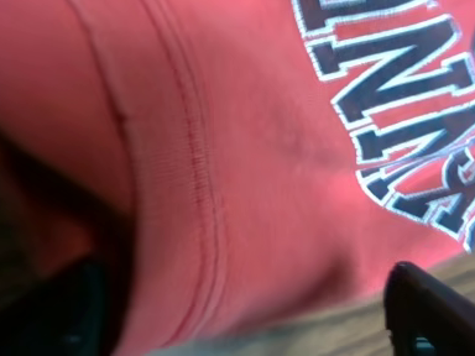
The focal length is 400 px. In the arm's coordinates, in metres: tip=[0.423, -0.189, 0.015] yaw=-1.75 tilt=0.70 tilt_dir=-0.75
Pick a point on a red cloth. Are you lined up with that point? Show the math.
Red cloth: pixel (332, 89)
Where the gripper would land, going straight down: (243, 274)
Gap right in the image ≈ 0.023 m
Gap up in the image ≈ 0.048 m
Image right, in the arm's axes = (cos(yaw), sin(yaw)) = (cos(-1.75), sin(-1.75)) = (-0.178, -0.984)
Image up, in the arm's axes = (-sin(yaw), cos(yaw)) = (0.984, -0.178)
Move = gap right × image right + gap up × image up = 0.023 × (-0.178, -0.984) + 0.048 × (0.984, -0.178) = (0.043, -0.031) m
New position = tip + move = (0.423, -0.189) + (0.043, -0.031) = (0.466, -0.220) m
Length of the move = √(0.043² + (-0.031)²) = 0.053 m
Lined up (within 0.02 m)? 0.053 ≥ 0.02, so no
